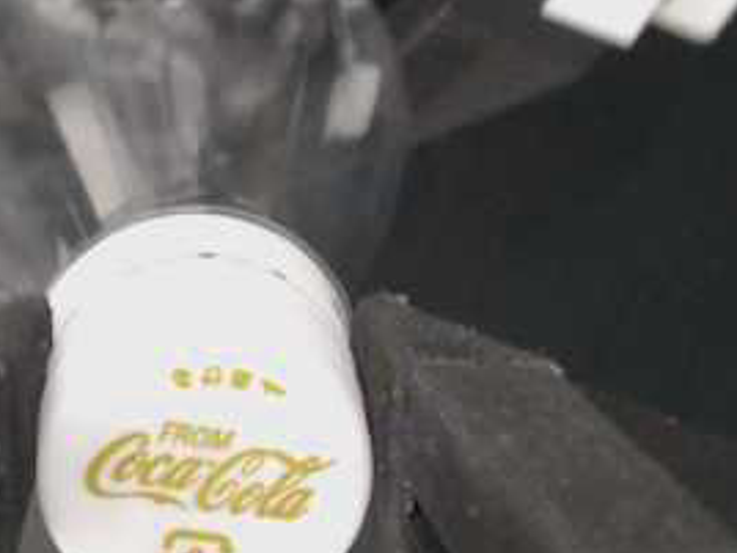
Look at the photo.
- Camera-to-pixel 710,75 range?
- Pixel 710,75 sits about 350 millimeters away.
- Given 100 millimeters, is the white bottle cap @ 199,449 nearer the camera than that? If it isn't there, say 'missing'.
- Nope.
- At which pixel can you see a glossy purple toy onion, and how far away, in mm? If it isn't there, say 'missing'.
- missing
